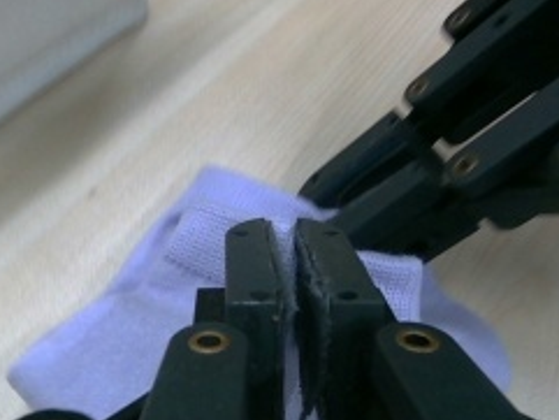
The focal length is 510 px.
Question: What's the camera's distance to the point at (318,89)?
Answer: 0.187 m or so.

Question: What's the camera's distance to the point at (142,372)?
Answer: 0.105 m or so.

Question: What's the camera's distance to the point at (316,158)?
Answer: 0.171 m or so.

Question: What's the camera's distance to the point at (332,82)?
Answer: 0.191 m or so.

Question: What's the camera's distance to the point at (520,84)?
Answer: 0.129 m or so.

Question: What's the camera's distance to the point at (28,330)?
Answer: 0.125 m or so.

